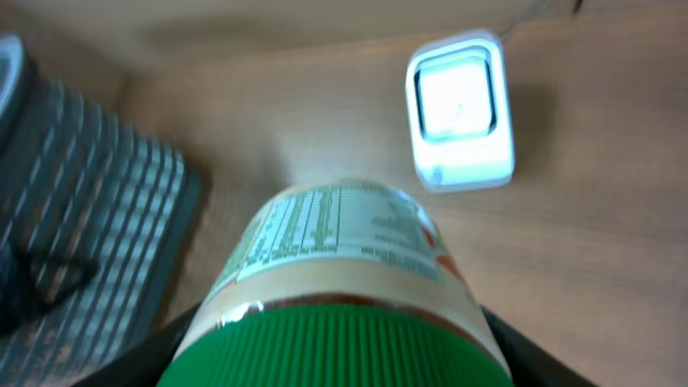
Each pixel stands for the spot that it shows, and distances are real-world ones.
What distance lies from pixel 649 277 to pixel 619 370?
0.250ft

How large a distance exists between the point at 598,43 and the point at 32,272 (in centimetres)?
63.1

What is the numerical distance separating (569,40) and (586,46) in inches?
0.67

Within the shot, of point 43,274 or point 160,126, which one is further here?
point 160,126

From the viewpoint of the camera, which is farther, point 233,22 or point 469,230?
point 233,22

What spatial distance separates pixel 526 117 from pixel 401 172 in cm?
13.5

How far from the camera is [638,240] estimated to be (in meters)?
0.281

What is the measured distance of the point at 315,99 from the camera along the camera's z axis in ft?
1.560

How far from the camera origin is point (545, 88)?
0.339 m

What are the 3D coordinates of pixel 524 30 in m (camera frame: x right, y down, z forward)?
(0.191, -0.168, 0.360)

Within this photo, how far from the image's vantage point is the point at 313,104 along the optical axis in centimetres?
47.5

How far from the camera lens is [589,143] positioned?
31.2 cm

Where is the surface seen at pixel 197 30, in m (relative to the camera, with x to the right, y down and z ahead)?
(-0.225, -0.253, 0.543)

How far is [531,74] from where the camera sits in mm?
348

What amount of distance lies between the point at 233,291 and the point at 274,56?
52.6 centimetres

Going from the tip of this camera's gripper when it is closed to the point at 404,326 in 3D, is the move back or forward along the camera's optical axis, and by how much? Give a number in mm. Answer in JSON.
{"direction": "back", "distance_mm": 39}

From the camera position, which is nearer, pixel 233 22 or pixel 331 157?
pixel 331 157

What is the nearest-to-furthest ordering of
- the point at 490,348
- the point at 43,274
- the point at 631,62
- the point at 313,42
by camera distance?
the point at 490,348, the point at 631,62, the point at 43,274, the point at 313,42

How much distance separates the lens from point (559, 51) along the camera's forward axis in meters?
0.340

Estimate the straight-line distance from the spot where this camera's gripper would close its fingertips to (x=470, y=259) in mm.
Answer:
276

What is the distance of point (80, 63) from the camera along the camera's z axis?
0.631 meters

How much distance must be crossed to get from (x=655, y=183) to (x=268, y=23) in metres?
0.478

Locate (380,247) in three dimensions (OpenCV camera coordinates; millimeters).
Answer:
(8, 11, 71)

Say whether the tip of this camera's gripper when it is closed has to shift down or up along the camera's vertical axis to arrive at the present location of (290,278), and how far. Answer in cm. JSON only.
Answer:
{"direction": "up", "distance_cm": 1.9}

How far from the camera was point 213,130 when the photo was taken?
564 millimetres

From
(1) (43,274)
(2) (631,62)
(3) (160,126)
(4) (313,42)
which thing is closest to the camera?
(2) (631,62)

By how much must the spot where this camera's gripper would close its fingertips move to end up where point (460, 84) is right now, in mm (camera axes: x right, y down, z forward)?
(107, -131, 214)
